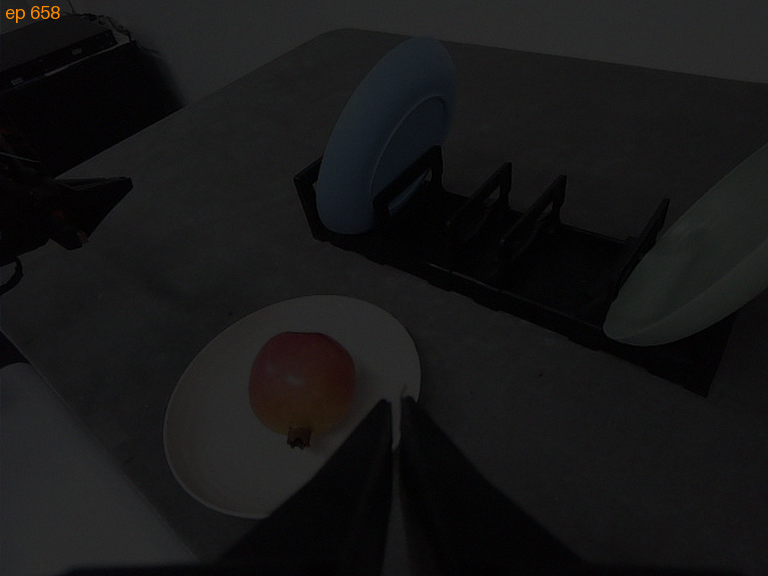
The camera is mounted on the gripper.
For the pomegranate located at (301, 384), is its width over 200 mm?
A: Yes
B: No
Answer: B: No
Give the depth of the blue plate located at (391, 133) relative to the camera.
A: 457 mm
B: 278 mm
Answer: A: 457 mm
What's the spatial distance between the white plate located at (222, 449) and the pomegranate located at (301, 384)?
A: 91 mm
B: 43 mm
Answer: A: 91 mm
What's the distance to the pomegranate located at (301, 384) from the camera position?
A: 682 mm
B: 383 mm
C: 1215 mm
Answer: B: 383 mm
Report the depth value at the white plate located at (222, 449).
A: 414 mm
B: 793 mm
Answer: A: 414 mm
